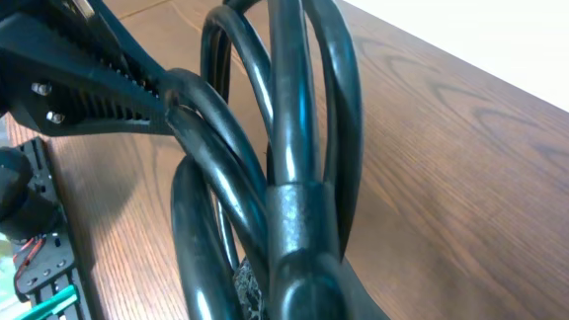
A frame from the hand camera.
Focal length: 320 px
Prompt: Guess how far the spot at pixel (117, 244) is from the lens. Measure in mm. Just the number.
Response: 457

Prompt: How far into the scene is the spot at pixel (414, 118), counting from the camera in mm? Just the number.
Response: 539

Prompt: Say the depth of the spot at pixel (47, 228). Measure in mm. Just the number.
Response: 448

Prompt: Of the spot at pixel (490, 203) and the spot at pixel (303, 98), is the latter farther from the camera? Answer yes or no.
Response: no

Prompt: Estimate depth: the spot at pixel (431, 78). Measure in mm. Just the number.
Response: 593

